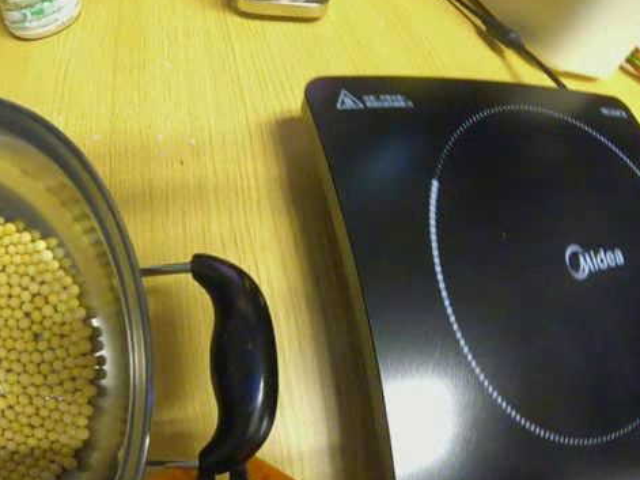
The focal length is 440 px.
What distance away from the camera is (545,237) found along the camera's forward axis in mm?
191

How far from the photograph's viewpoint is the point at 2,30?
0.858 ft

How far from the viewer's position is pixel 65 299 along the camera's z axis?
179 millimetres

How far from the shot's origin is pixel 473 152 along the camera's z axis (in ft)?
0.660

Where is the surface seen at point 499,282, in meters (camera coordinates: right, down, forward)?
(0.079, 0.019, 0.178)

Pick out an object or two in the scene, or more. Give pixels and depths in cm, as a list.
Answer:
- desk (189, 91): 25.7 cm

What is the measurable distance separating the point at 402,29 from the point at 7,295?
35.6 cm

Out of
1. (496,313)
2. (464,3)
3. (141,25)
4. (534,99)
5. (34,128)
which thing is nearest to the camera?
(34,128)

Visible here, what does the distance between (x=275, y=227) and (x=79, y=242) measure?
0.100 m

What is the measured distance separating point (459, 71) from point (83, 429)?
1.187 feet

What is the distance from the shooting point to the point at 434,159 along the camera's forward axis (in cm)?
19.5

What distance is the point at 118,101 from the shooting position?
246 millimetres

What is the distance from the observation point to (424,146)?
7.77 inches

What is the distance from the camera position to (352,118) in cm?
19.7

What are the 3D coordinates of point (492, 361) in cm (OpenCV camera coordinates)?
(7.4, 5.4, 16.4)

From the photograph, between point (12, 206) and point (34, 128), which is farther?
point (12, 206)

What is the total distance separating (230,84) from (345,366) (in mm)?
206

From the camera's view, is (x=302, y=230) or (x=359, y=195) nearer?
(x=359, y=195)
